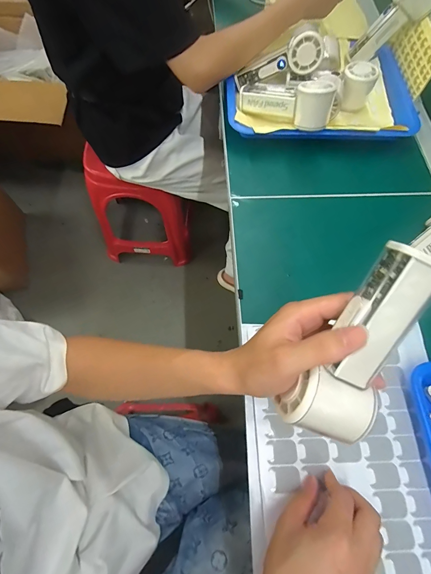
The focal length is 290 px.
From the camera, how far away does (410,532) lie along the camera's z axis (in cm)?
30.0

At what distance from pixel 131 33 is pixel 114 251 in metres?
0.707

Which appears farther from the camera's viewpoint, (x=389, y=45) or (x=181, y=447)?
(x=389, y=45)

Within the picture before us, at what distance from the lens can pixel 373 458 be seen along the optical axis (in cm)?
32.6

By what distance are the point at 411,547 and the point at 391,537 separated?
20mm

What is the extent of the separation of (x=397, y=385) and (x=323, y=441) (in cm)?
11.8

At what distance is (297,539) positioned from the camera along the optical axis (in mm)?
249

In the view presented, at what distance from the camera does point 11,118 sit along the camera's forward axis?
1.000 m

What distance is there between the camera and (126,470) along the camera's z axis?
402 millimetres

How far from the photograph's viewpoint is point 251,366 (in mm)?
224

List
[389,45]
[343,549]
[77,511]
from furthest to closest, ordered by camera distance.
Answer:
1. [389,45]
2. [77,511]
3. [343,549]

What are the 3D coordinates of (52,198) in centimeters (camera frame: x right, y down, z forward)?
(-77.0, -42.0, 136.7)

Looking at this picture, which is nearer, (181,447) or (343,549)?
(343,549)

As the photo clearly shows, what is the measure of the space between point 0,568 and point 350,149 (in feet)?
2.240

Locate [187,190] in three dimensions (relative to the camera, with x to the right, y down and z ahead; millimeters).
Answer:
(-81, -280, 838)

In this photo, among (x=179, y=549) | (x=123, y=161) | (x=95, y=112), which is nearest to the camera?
(x=179, y=549)

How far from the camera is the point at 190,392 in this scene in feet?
0.891

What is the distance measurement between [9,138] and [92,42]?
82.0cm

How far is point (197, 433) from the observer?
521 mm

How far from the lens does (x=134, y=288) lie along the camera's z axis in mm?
1192

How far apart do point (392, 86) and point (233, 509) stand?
820 mm

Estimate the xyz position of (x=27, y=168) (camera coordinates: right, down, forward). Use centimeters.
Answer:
(-83.7, -52.9, 129.0)

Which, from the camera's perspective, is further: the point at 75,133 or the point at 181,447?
the point at 75,133
